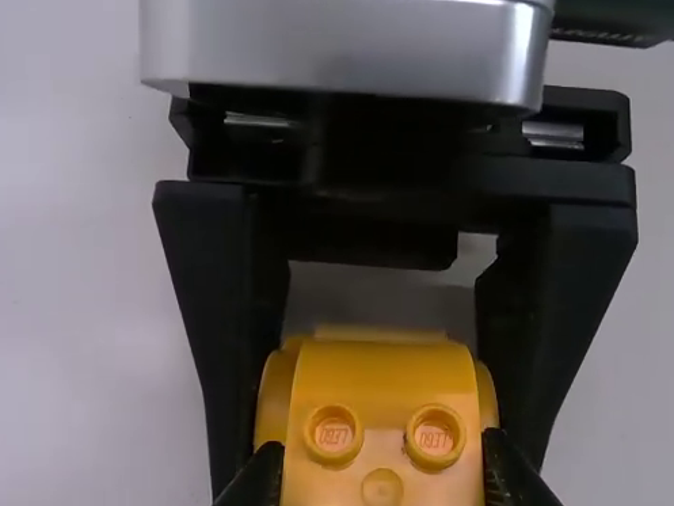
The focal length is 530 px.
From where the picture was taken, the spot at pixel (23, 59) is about 245 millimeters away.
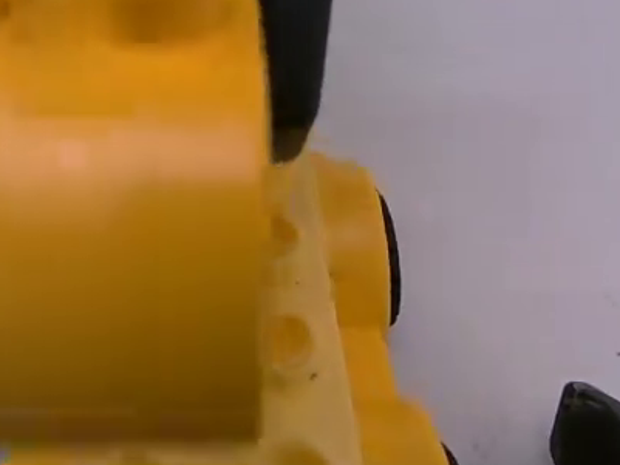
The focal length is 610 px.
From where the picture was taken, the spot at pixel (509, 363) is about 119 millimeters away.
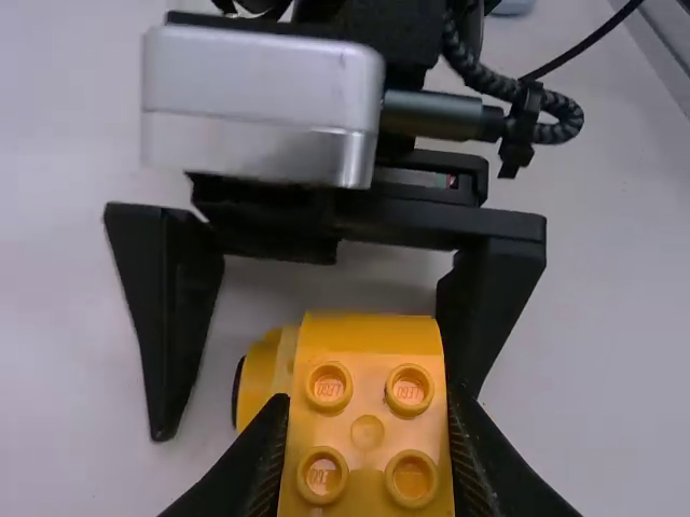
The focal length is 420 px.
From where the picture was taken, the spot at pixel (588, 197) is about 248 millimeters away.
